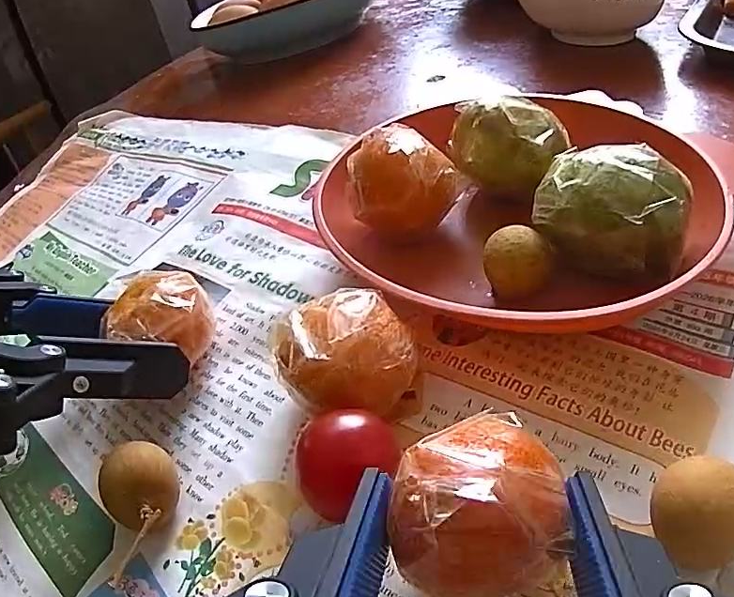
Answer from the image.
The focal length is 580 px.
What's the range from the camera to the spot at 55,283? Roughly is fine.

11 in.

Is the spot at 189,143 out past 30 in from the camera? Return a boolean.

False

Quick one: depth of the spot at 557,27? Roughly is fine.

It's 13 in away.

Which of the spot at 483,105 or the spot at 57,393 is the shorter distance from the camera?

Looks like the spot at 57,393.

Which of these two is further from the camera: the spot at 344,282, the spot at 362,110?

The spot at 362,110 is deeper.

